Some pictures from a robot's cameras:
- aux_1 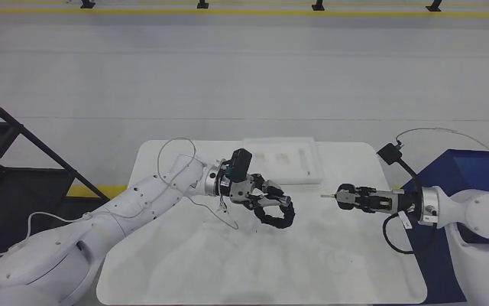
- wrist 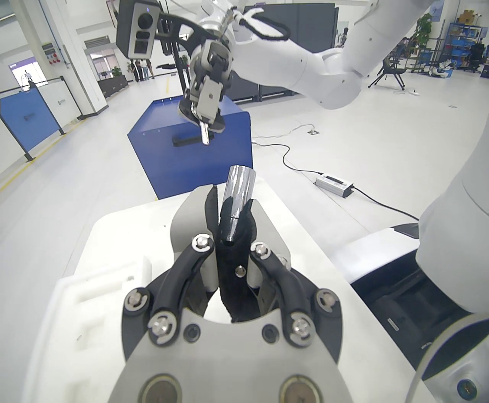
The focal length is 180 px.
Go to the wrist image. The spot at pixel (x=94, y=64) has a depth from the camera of seventeen feet.
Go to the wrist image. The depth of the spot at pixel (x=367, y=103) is ten feet.
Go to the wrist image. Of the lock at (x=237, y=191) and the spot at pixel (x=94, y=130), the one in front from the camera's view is the lock at (x=237, y=191).
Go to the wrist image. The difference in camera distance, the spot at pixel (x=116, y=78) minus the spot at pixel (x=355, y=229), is fifteen feet.
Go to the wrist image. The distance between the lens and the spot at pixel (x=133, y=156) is eight feet.
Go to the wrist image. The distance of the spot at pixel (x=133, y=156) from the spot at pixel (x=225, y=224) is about nine feet.
